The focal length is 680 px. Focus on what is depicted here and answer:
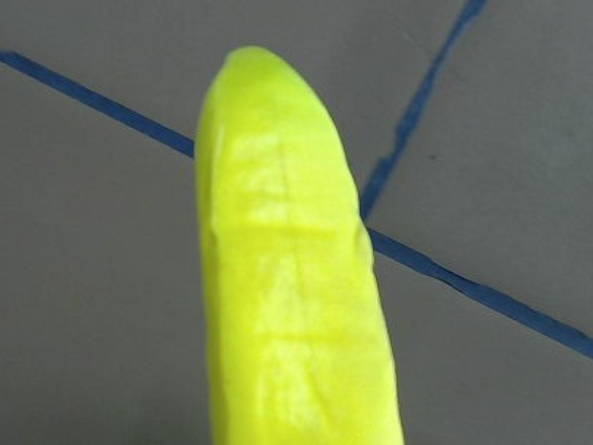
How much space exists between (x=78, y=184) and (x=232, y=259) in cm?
32.0

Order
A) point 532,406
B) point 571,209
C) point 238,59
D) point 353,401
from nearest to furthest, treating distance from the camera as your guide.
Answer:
point 353,401
point 238,59
point 532,406
point 571,209

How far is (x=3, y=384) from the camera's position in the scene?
395 mm

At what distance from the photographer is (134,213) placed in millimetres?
411

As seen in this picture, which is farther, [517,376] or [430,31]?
[430,31]

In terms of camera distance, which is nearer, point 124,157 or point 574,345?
point 574,345

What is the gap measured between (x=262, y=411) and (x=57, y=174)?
0.346 metres

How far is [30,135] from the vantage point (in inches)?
17.11

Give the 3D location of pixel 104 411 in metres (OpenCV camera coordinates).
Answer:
(-0.111, 0.110, 0.383)

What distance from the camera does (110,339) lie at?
15.47 inches

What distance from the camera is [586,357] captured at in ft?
1.175

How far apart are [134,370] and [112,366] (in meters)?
0.014

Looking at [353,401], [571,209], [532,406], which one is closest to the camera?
[353,401]

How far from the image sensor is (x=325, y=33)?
42.5cm

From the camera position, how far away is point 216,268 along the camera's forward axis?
0.130 m

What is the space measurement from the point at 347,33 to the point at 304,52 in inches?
1.09

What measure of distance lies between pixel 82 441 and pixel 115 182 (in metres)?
0.157

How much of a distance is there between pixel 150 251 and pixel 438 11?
0.223 meters

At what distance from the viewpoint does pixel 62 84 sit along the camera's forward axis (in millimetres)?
441

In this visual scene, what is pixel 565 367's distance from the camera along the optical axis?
35.8 cm

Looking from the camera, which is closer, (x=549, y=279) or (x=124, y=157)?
(x=549, y=279)

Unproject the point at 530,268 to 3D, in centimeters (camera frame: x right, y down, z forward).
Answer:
(12.5, 2.5, 37.3)

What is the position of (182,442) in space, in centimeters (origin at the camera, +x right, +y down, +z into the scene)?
(-6.4, 12.4, 37.2)
